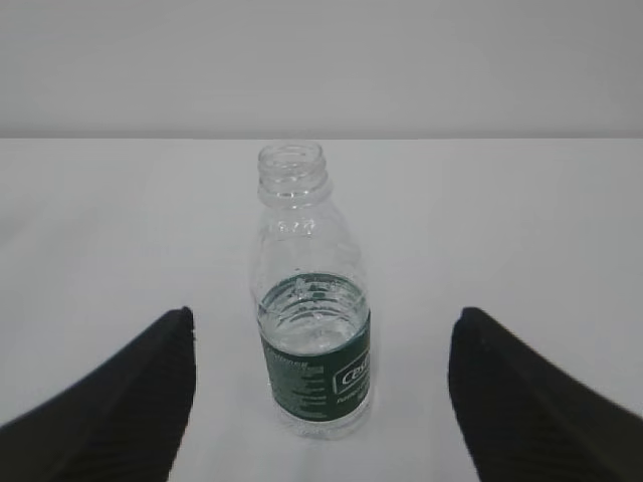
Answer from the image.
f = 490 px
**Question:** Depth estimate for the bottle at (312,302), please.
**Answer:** 23.3cm

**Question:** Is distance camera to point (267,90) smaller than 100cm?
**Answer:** yes

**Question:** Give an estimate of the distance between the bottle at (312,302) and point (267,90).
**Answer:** 40.4cm

